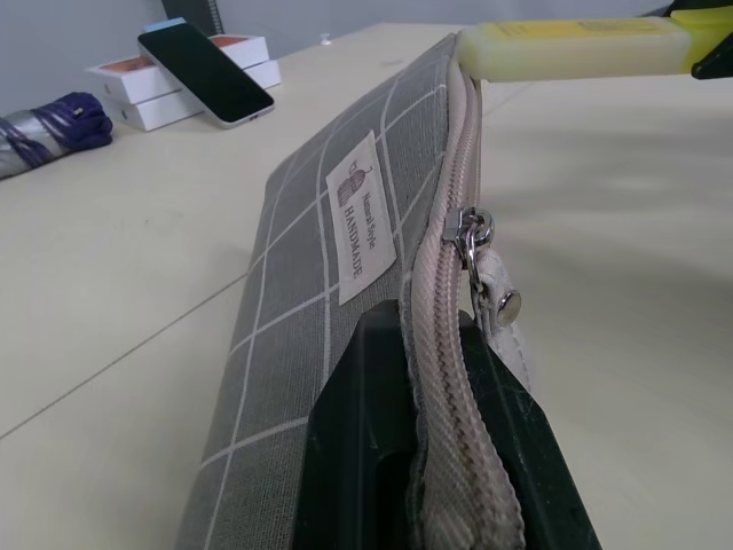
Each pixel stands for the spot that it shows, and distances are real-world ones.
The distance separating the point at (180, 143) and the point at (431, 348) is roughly 17.5 inches.
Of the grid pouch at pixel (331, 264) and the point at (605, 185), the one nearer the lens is the grid pouch at pixel (331, 264).
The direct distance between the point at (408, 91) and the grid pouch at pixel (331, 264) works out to 2.6 inches.
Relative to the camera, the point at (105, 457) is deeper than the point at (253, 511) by 2.5 inches.
